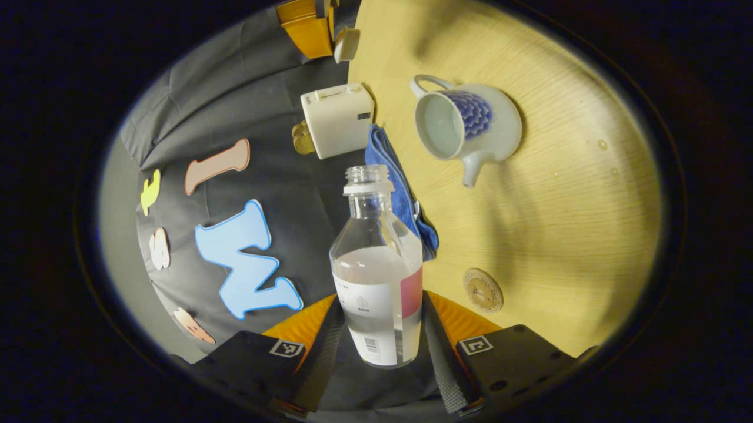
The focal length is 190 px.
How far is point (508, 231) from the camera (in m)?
0.162
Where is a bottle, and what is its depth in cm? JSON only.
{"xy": [375, 251], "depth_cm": 9.3}
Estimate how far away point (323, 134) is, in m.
0.385
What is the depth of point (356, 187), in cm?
10.0
